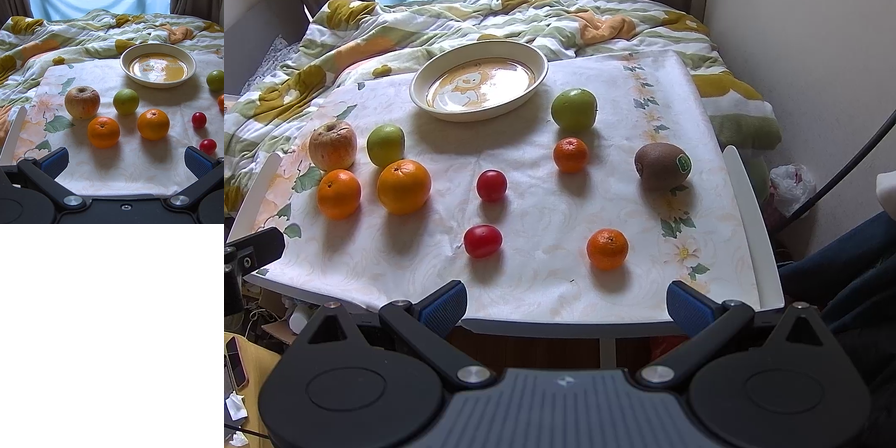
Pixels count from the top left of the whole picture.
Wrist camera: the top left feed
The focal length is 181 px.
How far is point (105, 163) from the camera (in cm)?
29.3
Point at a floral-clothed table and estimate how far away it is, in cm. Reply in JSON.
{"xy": [126, 175], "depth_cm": 27.6}
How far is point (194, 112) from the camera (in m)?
0.361
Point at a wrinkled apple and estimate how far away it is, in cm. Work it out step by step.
Location: (82, 102)
Endpoints: (64, 102), (100, 102)
Apparent size = 100 - 64 = 36 px
Physical size ≈ 6.9 cm
Distance = focal length × physical size / apparent size = 181 × 6.9 / 36 = 34.7 cm
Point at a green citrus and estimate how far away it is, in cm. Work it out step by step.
Location: (125, 101)
Endpoints: (119, 90), (133, 113)
Apparent size = √((133 - 119)² + (113 - 90)²) = 27 px
Physical size ≈ 5.1 cm
Distance = focal length × physical size / apparent size = 181 × 5.1 / 27 = 34.2 cm
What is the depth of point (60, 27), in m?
0.937
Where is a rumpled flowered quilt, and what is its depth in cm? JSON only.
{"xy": [5, 59], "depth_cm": 84.8}
